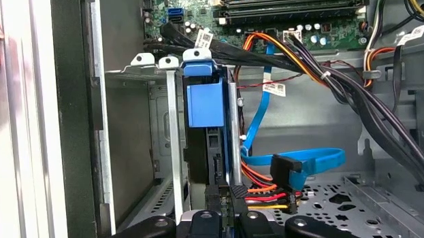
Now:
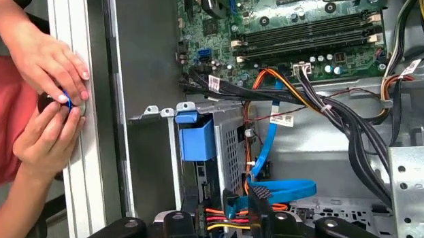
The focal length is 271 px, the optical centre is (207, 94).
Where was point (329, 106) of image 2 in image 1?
[329, 73]
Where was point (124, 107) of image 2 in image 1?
[102, 53]
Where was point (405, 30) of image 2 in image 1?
[384, 7]
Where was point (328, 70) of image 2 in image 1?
[314, 40]
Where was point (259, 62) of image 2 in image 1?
[241, 28]
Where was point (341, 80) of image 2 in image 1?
[320, 53]
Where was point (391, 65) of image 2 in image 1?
[373, 39]
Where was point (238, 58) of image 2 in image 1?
[221, 19]
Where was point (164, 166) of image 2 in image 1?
[129, 146]
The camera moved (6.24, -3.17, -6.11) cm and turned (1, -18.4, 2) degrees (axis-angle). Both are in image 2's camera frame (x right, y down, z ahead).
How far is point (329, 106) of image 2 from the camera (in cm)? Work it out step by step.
Same point in image 1: (329, 73)
Lens distortion: small
Corrected for the turn = (329, 73) rotated by (-1, 18.4, -2) degrees = (455, 66)
Parallax in x = 455 − 329 = 126 px
Pixels from centre = 455 − 207 = 248 px
Depth = (focal length × move right − pixels from centre × move ahead) / parallax = (271 × 6.24 − 248 × (-6.11)) / 126 = (1691.04 − (-1515.28)) / 126 = 3206.32 / 126 = 25.4 cm
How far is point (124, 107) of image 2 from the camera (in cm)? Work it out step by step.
Same point in image 1: (102, 53)
Lens distortion: small
Corrected for the turn = (102, 53) rotated by (-1, 18.4, -2) degrees = (193, 62)
Parallax in x = 193 − 124 = 69 px
Pixels from centre = 193 − 207 = -14 px
Depth = (focal length × move right − pixels from centre × move ahead) / parallax = (271 × 6.24 − (-14) × (-6.11)) / 69 = (1691.04 − 85.54) / 69 = 1605.5 / 69 = 23.3 cm
